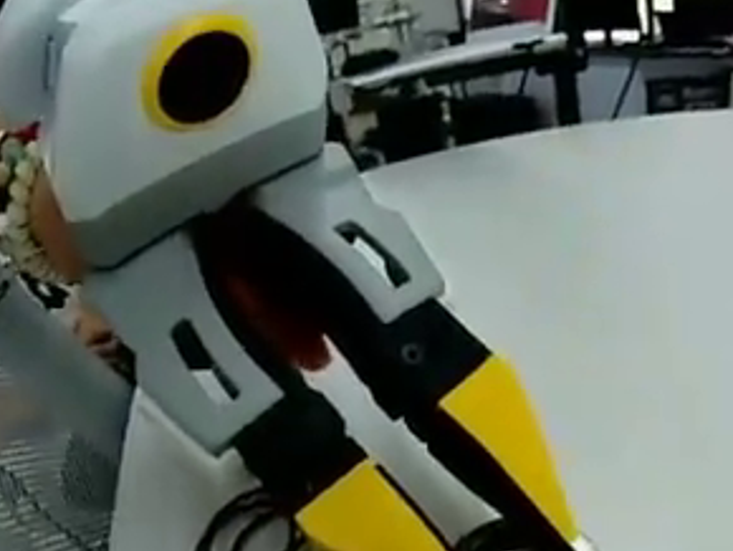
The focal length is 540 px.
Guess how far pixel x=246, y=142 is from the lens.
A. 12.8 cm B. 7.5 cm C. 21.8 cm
A.
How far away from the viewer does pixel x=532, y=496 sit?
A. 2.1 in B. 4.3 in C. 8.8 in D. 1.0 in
B.
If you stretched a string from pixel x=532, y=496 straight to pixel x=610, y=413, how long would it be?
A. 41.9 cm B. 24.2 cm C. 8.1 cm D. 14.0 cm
C.
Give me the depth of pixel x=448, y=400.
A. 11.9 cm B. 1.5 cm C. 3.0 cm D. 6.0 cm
A.
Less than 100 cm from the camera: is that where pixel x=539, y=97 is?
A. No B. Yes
A.
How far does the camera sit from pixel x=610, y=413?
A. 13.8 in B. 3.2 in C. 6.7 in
C.
